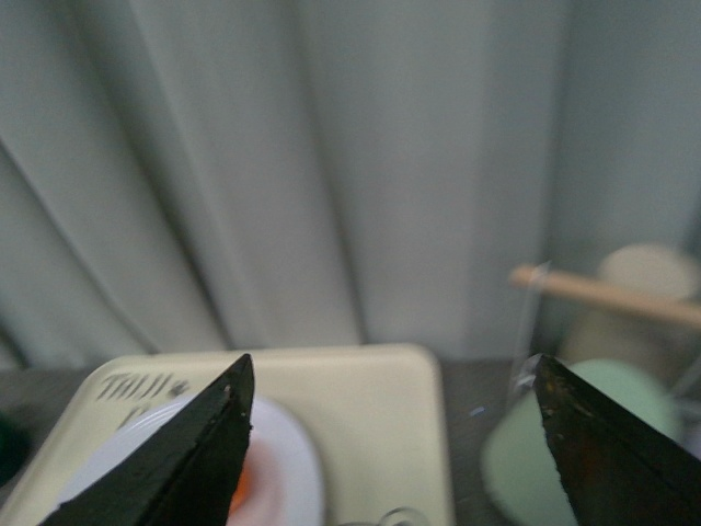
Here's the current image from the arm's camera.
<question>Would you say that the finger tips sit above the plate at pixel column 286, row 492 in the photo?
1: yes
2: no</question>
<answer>1</answer>
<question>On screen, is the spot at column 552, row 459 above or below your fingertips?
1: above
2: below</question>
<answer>2</answer>
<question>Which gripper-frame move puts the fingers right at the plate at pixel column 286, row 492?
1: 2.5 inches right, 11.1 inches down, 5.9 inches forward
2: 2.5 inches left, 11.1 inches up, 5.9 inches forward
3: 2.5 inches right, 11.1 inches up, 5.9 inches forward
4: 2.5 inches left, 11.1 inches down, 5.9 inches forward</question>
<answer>4</answer>
